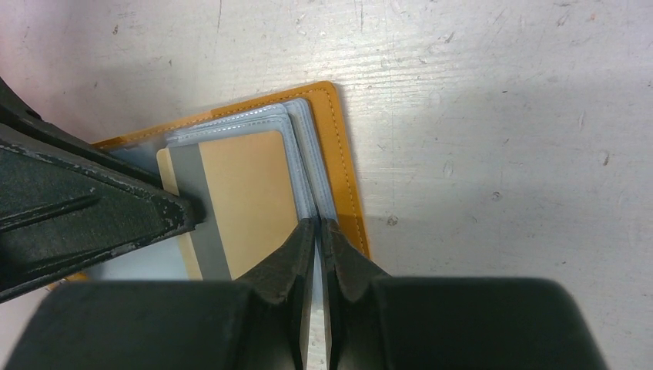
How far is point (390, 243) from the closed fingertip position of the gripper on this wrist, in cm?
3.5

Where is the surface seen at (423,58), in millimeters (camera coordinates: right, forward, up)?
(40, 132, 50)

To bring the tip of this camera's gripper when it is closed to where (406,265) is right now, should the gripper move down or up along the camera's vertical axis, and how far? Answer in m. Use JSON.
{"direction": "down", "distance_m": 0.019}

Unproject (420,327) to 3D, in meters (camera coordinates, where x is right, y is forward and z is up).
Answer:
(0.009, 0.031, -0.014)

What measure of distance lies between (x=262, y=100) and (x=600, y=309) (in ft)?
0.545

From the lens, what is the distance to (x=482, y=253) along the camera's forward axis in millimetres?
141

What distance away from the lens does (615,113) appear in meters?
0.116

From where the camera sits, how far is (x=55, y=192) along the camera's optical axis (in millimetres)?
123

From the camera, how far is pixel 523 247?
13.6cm

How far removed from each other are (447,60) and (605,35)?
0.167 feet

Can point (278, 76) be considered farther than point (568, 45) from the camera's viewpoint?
Yes

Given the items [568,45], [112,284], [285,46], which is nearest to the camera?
[112,284]

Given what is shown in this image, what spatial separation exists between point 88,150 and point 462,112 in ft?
0.506

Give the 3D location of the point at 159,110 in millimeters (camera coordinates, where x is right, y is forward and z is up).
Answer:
(-88, 177, 39)

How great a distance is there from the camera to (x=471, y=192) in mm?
137

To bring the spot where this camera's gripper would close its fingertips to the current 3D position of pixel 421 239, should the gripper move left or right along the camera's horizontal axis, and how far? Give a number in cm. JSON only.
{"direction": "right", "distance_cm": 4.6}

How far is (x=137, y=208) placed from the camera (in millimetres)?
133

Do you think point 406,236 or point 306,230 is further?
point 406,236

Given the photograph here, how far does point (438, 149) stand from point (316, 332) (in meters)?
0.112

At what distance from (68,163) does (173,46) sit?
77mm

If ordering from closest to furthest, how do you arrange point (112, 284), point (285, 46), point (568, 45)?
point (112, 284)
point (568, 45)
point (285, 46)

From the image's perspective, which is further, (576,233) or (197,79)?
(197,79)

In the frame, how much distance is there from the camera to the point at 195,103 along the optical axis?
16.9cm

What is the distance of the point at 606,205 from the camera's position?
0.123 meters

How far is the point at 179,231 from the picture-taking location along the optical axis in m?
0.141

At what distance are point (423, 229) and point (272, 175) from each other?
7.1cm

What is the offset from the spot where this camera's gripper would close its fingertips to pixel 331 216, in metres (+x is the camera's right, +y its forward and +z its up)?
(0.006, 0.002, 0.004)
